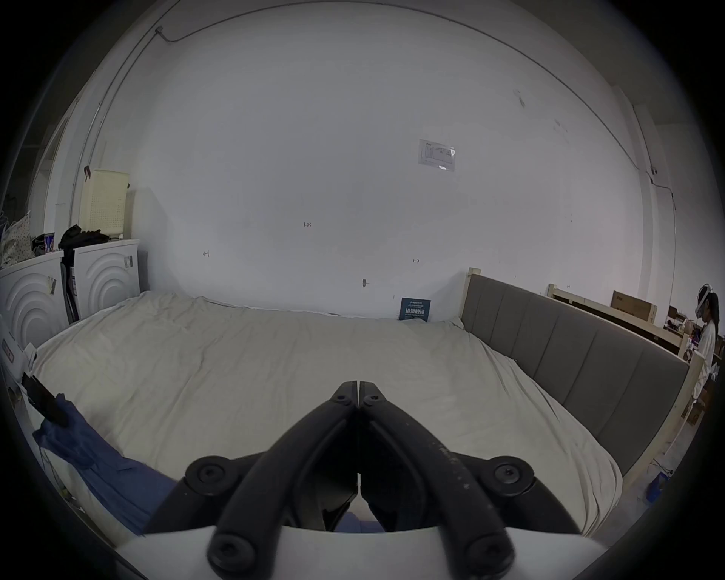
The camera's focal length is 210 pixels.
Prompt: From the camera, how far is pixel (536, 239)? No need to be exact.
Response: The depth is 118 cm.

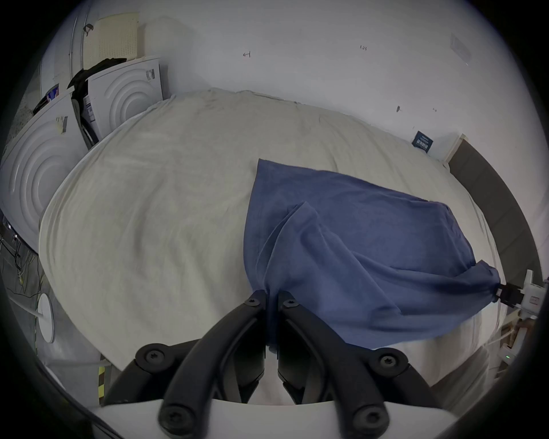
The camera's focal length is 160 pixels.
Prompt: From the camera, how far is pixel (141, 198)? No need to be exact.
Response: The depth is 22 cm.

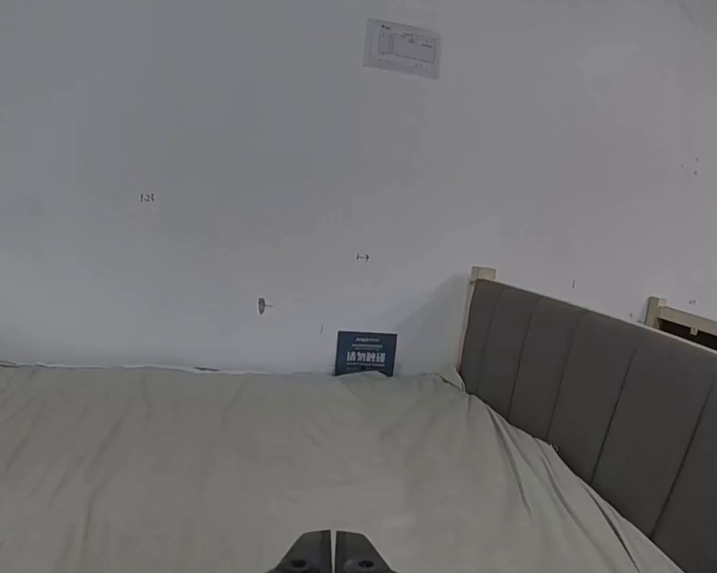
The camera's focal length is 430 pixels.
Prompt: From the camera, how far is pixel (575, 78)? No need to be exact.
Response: The depth is 129 cm.

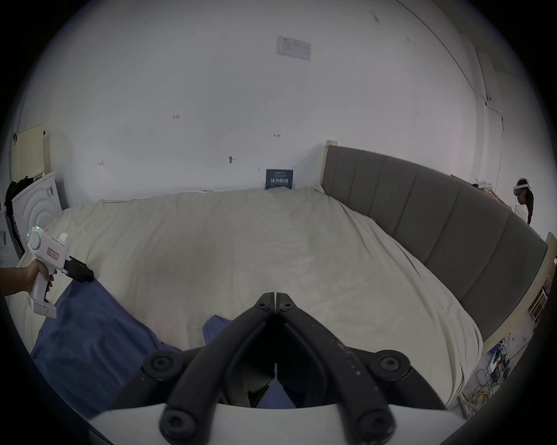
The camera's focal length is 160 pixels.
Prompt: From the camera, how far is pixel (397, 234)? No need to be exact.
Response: The depth is 47 cm.

